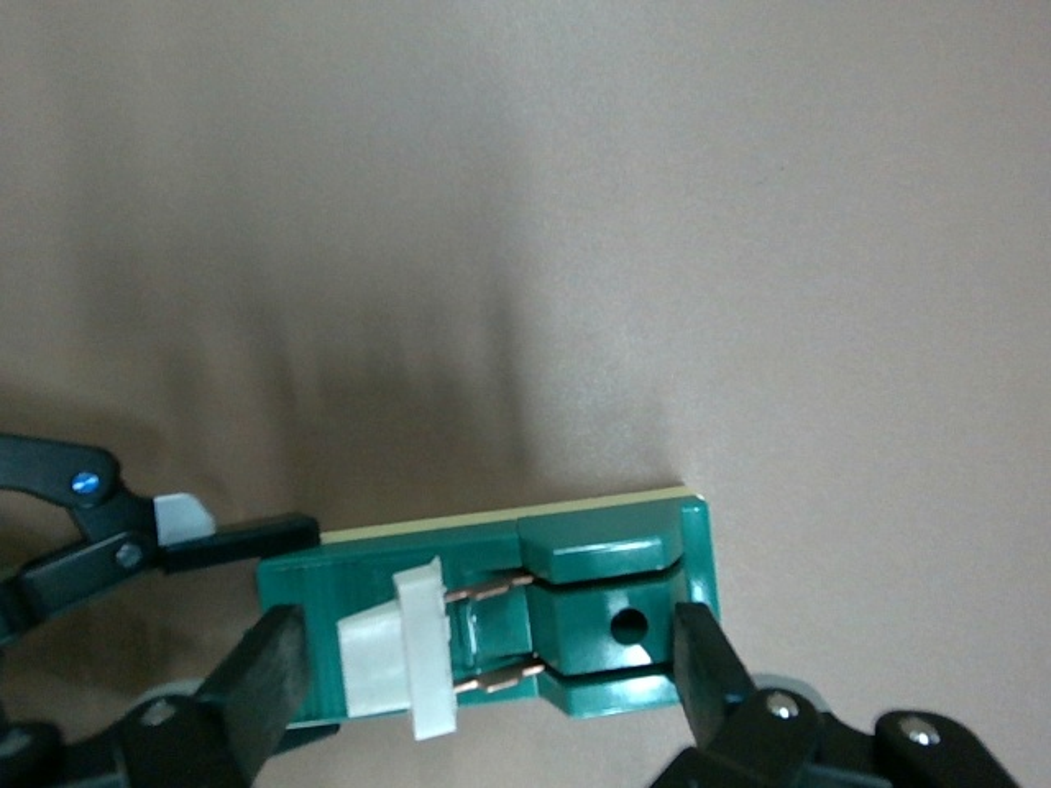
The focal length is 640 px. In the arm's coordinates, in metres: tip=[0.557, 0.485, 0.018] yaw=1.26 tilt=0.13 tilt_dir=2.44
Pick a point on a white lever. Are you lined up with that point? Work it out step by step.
White lever: at (403, 659)
Spot straight below the gripper: (487, 627)
Error right in the picture ≈ -0.020 m
Error up in the picture ≈ -0.001 m
Picture right, in the arm's axes = (cos(yaw), sin(yaw)) = (cos(1.26), sin(1.26)) = (0.306, 0.952)
Picture up, in the arm's axes = (-sin(yaw), cos(yaw)) = (-0.952, 0.306)
Move = error right · picture right + error up · picture up = -0.020 · (0.306, 0.952) + (-0.001) · (-0.952, 0.306) = (-0.005, -0.019) m
New position = tip + move = (0.557, 0.485) + (-0.005, -0.019) = (0.552, 0.466) m
Length of the move = √((-0.005)² + (-0.019)²) = 0.01965 m
Lined up (within 0.02 m)? 0.01965 < 0.02, so yes
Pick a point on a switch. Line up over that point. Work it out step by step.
Switch: at (616, 616)
Spot straight below the gripper: (487, 627)
Error right in the picture ≈ 0.030 m
Error up in the picture ≈ 0.007 m
Picture right, in the arm's axes = (cos(yaw), sin(yaw)) = (cos(1.26), sin(1.26)) = (0.306, 0.952)
Picture up, in the arm's axes = (-sin(yaw), cos(yaw)) = (-0.952, 0.306)
Move = error right · picture right + error up · picture up = 0.030 · (0.306, 0.952) + 0.007 · (-0.952, 0.306) = (0.003, 0.031) m
New position = tip + move = (0.557, 0.485) + (0.003, 0.031) = (0.560, 0.516) m
Length of the move = √(0.003² + 0.031²) = 0.031 m
Lined up before moving (within 0.02 m)? 0.031 ≥ 0.02, so no
